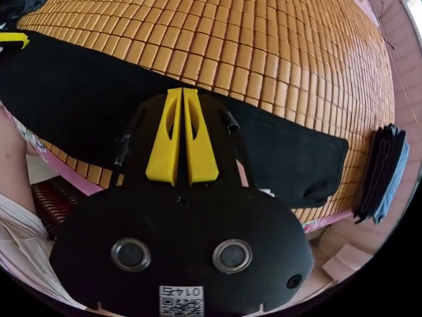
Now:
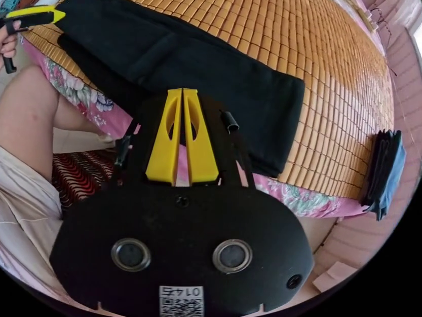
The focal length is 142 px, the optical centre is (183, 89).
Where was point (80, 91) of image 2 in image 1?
[26, 134]
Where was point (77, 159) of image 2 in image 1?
[55, 184]
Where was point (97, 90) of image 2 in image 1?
[33, 134]
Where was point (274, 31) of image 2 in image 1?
[218, 19]
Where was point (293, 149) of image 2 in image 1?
hidden
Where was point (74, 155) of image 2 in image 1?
[53, 181]
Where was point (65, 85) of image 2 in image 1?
[17, 127]
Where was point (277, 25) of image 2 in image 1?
[225, 9]
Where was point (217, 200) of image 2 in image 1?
on the gripper
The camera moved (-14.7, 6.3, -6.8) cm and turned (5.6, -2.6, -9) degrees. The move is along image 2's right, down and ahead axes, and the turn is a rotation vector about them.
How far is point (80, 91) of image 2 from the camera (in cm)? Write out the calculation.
Match in image 1: (26, 134)
Lens distortion: too large to triangulate
Depth ≈ 27.7 cm
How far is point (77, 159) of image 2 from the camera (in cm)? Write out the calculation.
Match in image 1: (55, 184)
Lens distortion: too large to triangulate
Depth ≈ 39.0 cm
